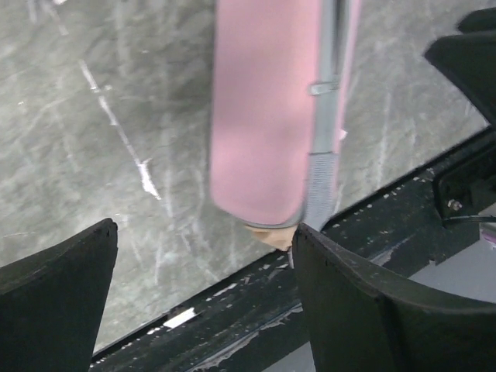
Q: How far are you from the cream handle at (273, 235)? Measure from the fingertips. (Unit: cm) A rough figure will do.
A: 10
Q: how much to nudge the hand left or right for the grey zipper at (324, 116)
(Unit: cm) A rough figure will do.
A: 7 right
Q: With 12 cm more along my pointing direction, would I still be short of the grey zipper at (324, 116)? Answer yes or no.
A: no
